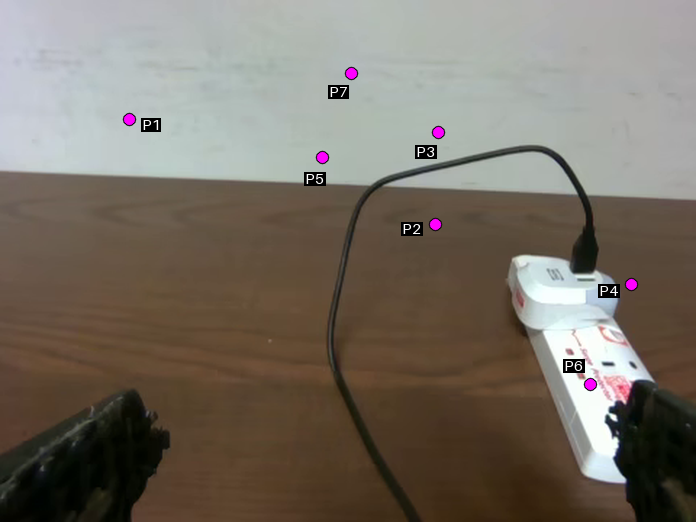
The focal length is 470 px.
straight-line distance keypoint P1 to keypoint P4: 23.0 inches.
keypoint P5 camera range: 23.4 inches.
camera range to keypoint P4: 16.3 inches.
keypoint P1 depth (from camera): 23.1 inches.
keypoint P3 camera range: 22.4 inches.
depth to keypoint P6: 11.0 inches.
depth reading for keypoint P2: 20.3 inches.
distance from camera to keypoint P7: 21.3 inches.
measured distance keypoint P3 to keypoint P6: 14.7 inches.
